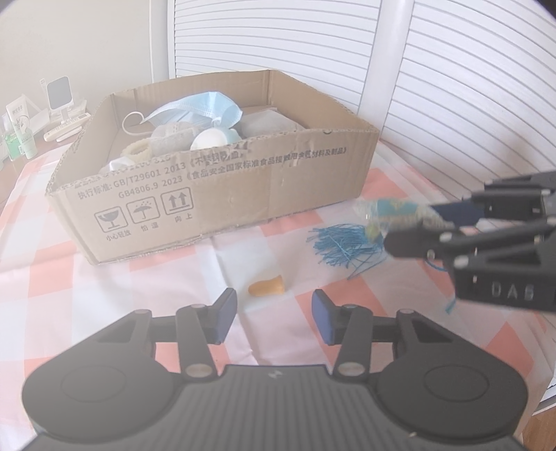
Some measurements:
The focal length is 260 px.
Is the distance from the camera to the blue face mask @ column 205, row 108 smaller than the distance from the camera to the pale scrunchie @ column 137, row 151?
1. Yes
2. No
2
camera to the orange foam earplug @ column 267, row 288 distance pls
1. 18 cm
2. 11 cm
1
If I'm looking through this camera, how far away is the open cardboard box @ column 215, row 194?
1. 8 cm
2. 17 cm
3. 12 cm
2
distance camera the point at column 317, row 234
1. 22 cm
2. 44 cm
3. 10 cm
1
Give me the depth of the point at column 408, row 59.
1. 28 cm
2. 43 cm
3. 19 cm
1
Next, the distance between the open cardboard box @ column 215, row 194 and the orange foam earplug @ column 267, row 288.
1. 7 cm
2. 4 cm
1
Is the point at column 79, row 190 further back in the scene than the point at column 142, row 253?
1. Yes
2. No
2
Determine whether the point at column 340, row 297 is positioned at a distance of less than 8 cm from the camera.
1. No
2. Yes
1
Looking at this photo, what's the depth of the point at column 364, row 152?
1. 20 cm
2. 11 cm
1
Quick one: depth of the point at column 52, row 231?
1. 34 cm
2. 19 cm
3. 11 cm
2
